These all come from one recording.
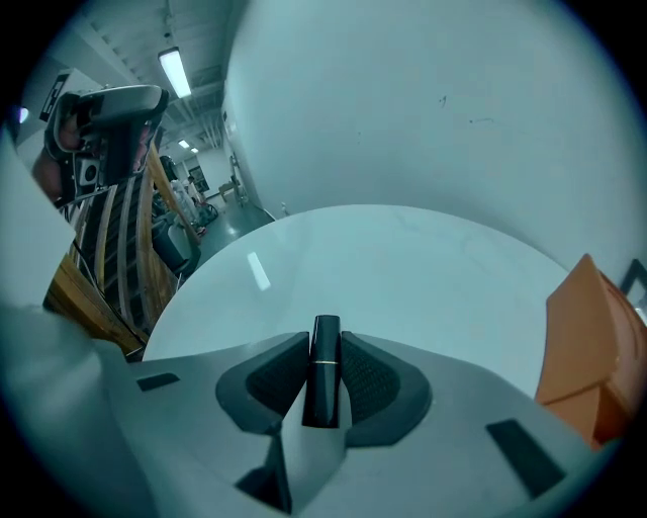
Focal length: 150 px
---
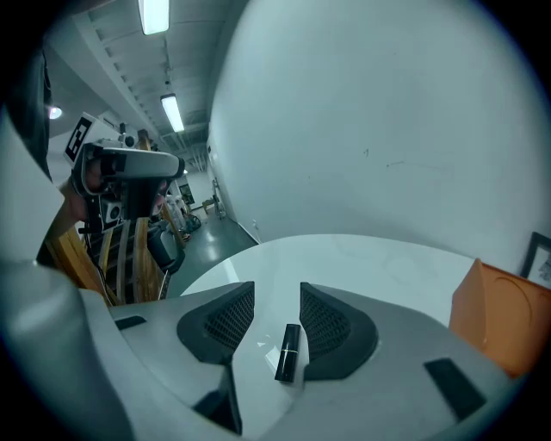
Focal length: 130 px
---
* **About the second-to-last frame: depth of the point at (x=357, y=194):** 50.9 cm
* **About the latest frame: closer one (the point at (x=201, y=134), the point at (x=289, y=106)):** the point at (x=289, y=106)
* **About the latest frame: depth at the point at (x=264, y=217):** 111.0 cm
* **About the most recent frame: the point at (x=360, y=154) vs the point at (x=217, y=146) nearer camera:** the point at (x=360, y=154)
